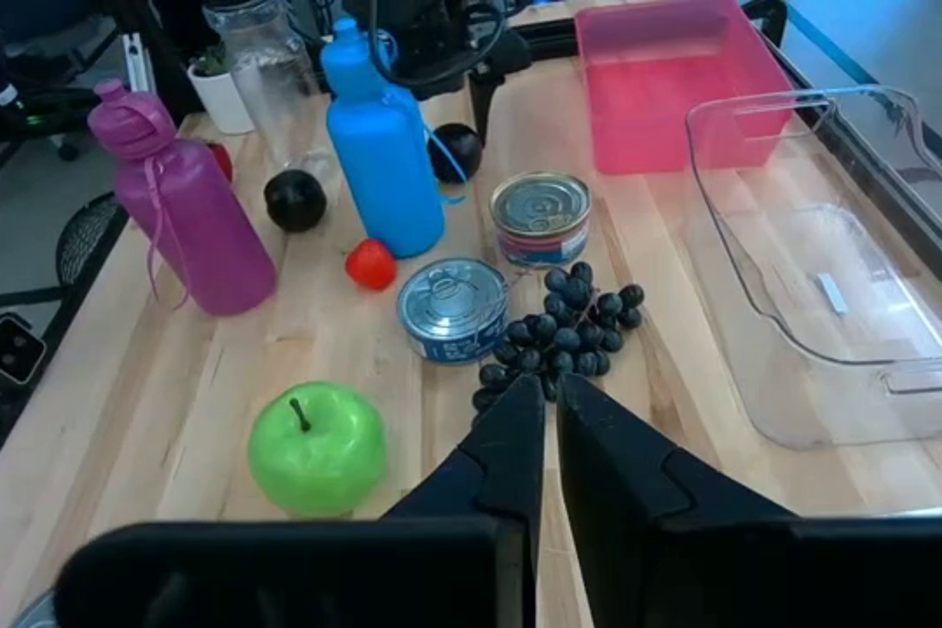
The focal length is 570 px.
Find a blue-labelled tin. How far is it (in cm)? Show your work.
Position in the image: (450, 306)
Opposite edges: (398, 310), (505, 310)
Size in pixels = 505 - 398 = 107 px
Actual size: about 8.0 cm
Depth = focal length * actual size / size in pixels = 570 * 8.0 / 107 = 42.6 cm
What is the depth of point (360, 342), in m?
0.453
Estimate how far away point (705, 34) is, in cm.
69.1
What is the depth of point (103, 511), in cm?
37.9
